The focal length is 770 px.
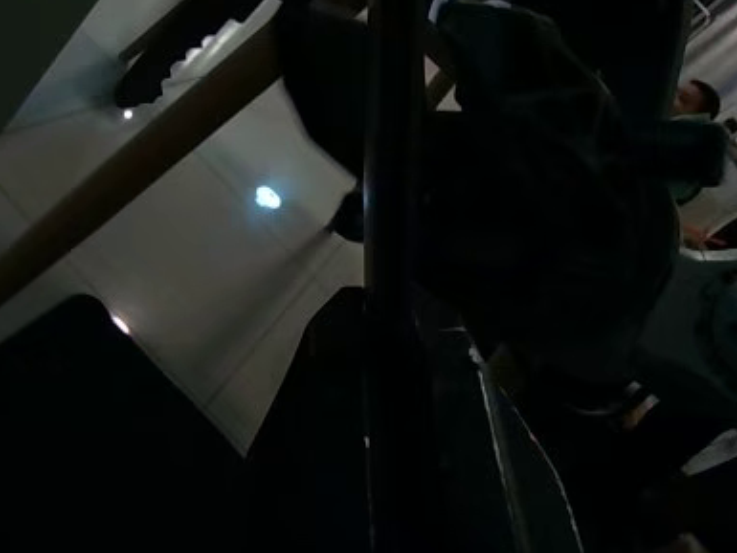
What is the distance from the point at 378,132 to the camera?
0.096 m

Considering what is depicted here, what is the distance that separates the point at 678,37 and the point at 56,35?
0.355 metres

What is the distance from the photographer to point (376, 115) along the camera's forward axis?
0.096 m

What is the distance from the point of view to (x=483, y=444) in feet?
0.245

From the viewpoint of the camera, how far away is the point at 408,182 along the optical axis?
0.096m

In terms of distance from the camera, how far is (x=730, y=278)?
0.911 feet

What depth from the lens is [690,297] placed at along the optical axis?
273 mm

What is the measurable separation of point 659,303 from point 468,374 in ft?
0.660

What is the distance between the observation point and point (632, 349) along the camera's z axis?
26.5 centimetres

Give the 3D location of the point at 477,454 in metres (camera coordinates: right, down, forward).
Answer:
(0.010, 0.016, 0.073)

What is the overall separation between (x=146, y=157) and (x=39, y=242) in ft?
0.465

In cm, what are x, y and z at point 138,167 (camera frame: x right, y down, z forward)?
(-19.2, -9.2, 62.5)

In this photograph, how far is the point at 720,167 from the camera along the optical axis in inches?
7.59

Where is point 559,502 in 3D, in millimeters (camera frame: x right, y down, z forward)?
(17, 20, 72)

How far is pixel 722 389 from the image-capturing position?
0.280 metres
